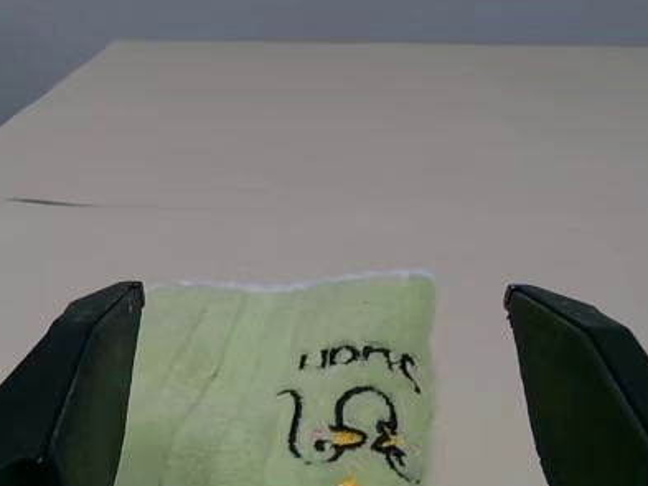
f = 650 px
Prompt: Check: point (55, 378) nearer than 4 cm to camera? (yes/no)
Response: No

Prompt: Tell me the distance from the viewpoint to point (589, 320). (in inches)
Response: 3.9

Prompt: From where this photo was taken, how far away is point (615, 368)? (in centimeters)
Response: 8.9

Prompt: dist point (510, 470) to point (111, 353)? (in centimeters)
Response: 18.2

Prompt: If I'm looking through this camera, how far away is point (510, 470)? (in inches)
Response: 9.4

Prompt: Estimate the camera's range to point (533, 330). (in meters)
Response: 0.110

